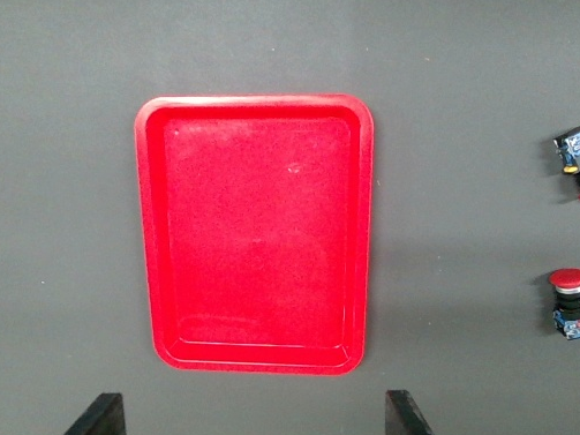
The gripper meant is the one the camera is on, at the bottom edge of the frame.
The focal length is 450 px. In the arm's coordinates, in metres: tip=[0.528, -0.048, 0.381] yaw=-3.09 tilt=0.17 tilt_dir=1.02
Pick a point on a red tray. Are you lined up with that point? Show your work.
Red tray: pixel (255, 233)
Where the gripper would land: (307, 230)
Offset right in the image ~ -0.063 m
Offset up in the image ~ -0.004 m
Image right, in the arm's axes = (cos(yaw), sin(yaw)) = (cos(-3.09), sin(-3.09)) = (-0.999, -0.052)
Image up, in the arm's axes = (-sin(yaw), cos(yaw)) = (0.052, -0.999)
Move = offset right * image right + offset up * image up = -0.063 * (-0.999, -0.052) + (-0.004) * (0.052, -0.999) = (0.063, 0.007) m
Target = tip + move = (0.528, -0.048) + (0.063, 0.007) = (0.591, -0.041) m
Length of the move = sqrt(0.063**2 + 0.007**2) = 0.063 m
Lined up (within 0.02 m)? 0.063 >= 0.02, so no
